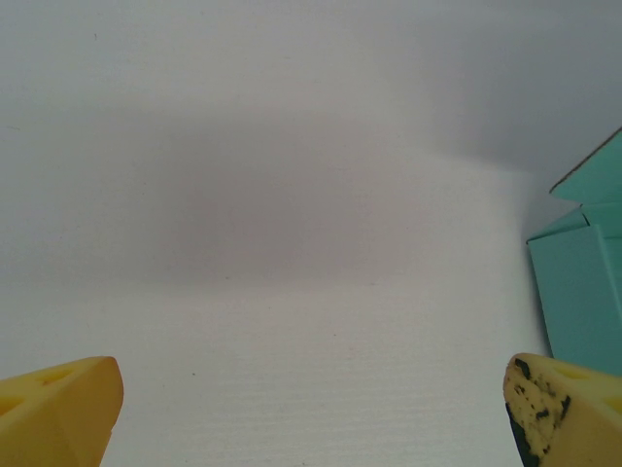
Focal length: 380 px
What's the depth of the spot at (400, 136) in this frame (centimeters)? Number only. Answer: 23.4
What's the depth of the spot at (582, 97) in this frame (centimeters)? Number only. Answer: 27.0
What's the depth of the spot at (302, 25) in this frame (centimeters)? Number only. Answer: 23.8
